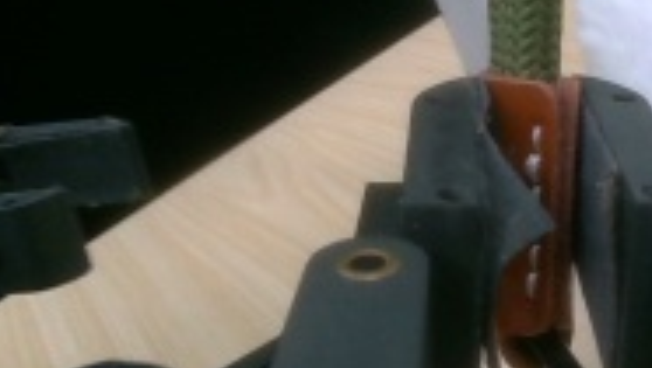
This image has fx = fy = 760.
From the viewpoint of this photo, the surface at (75, 5) is 105.5 centimeters away.
From the viewpoint of this photo, the surface at (40, 96) is 107.6 centimeters away.
Between the surface at (64, 134) and the surface at (229, 226), the nearer to the camera turns out to be the surface at (64, 134).
The surface at (432, 194) lies at roughly 7.2 centimeters from the camera.
